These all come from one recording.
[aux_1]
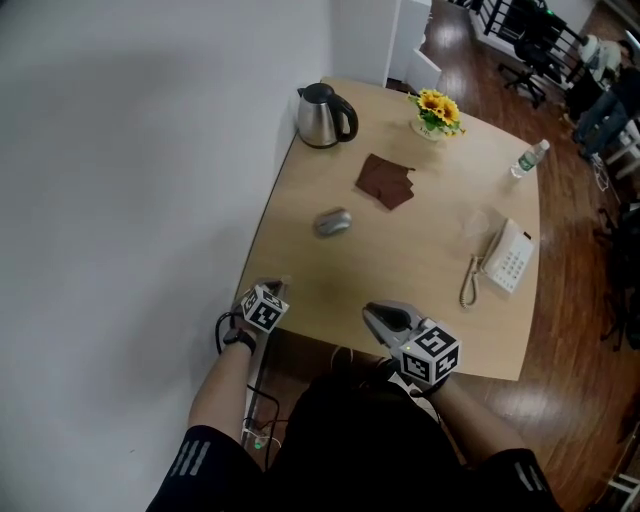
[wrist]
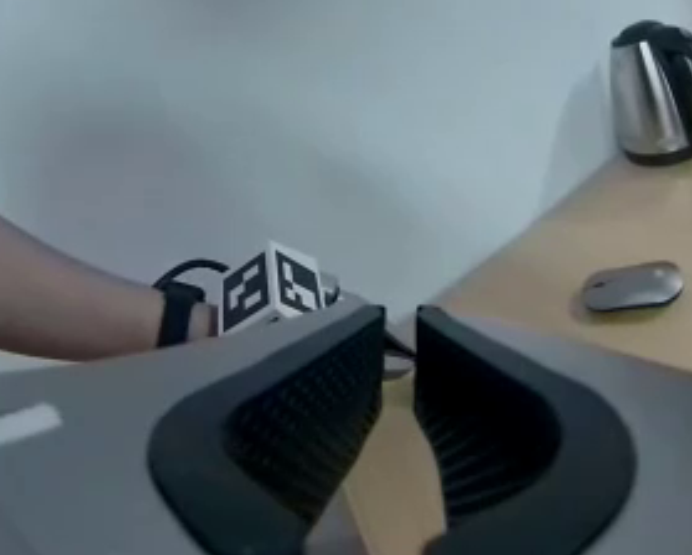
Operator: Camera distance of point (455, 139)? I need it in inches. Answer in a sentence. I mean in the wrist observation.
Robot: I'd say 18.5 inches.
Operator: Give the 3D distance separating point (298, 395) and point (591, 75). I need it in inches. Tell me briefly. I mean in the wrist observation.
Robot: 26.9 inches or so.
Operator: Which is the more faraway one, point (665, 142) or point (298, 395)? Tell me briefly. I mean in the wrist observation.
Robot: Point (665, 142), I'd say.
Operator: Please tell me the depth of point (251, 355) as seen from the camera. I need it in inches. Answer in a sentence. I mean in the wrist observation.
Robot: The depth is 3.4 inches.
